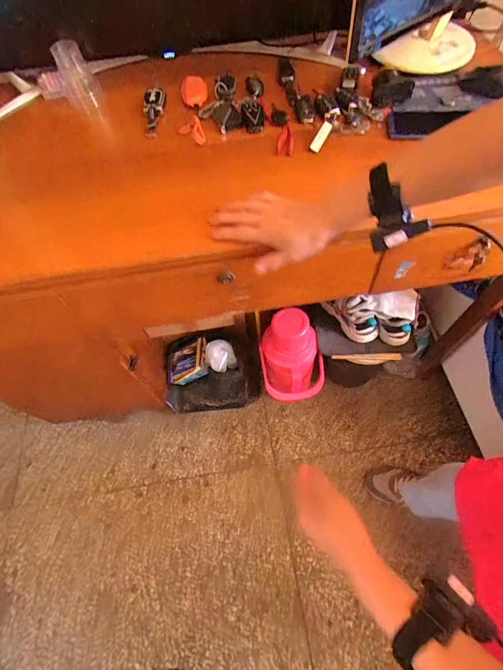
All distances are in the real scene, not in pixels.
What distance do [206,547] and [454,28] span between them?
134.8 cm

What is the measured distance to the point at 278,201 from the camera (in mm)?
498

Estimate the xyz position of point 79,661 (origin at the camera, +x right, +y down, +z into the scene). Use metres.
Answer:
(-0.429, 0.817, 0.857)

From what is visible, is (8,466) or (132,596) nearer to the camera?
(132,596)

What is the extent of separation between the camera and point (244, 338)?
3.881 feet

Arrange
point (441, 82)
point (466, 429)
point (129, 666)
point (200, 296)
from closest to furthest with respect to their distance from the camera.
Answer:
point (200, 296)
point (441, 82)
point (129, 666)
point (466, 429)

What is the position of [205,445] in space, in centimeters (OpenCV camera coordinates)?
(-15.0, 35.8, 111.3)

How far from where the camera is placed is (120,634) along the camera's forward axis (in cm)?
88.6

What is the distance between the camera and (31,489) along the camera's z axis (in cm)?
106.6

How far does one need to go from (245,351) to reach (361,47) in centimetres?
85.1

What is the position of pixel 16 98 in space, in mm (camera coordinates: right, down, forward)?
(-492, -496, 717)

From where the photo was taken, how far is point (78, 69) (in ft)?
2.146

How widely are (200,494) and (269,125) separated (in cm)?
97.3

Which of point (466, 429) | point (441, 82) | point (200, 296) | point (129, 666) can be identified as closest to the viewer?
point (200, 296)

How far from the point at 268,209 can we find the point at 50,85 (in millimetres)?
577

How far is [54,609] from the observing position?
2.996 ft

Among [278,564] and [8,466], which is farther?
[8,466]

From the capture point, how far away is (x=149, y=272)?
51.8cm

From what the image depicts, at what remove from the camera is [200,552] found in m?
0.964

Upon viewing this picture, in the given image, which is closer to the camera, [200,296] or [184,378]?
[200,296]

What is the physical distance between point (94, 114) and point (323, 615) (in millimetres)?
1290

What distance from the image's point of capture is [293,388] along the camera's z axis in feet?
3.185

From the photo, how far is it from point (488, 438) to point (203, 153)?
1.121 m
